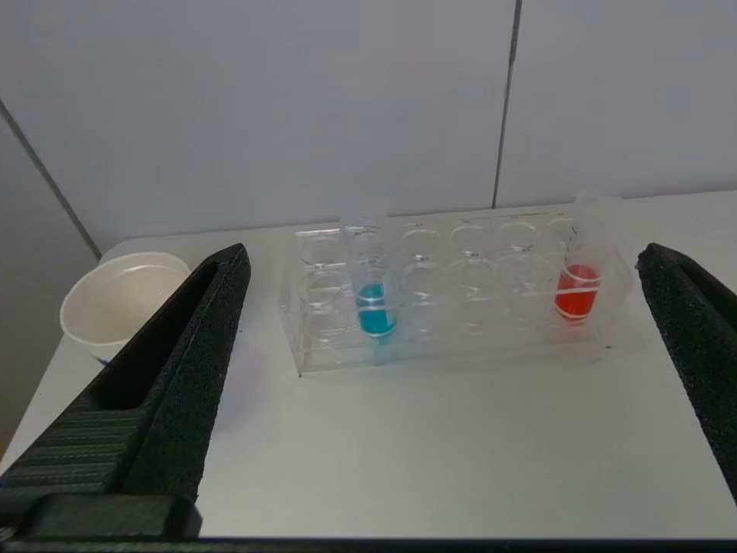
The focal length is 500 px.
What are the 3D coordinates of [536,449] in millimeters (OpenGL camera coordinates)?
(111, -114, -319)

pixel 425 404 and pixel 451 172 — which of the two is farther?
pixel 451 172

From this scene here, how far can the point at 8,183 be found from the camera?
45.9 cm

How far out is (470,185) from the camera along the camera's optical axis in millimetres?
477

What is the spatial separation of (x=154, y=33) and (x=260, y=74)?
0.250 feet

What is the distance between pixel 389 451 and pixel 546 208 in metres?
0.303

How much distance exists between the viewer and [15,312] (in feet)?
2.036

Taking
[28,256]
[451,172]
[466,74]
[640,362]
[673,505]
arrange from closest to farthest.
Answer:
[673,505] → [640,362] → [466,74] → [451,172] → [28,256]

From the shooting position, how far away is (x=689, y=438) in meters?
0.313

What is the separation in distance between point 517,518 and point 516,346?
0.125 meters

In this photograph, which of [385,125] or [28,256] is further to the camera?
[28,256]

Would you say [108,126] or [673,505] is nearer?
[673,505]

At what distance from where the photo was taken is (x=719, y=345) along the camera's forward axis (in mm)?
83

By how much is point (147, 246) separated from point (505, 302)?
1.131 feet

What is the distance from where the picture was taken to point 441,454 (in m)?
0.325

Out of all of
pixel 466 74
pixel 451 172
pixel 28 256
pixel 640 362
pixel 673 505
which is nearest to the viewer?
pixel 673 505

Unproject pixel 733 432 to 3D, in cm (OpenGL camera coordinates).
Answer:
(6.2, -2.6, -7.9)

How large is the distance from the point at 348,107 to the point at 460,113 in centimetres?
9.5

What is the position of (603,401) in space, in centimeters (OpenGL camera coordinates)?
(16.6, -8.8, -33.8)

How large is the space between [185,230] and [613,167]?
1.395 feet

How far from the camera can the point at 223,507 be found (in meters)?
0.316

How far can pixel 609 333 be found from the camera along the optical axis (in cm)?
37.7

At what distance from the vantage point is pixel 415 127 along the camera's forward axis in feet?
1.399
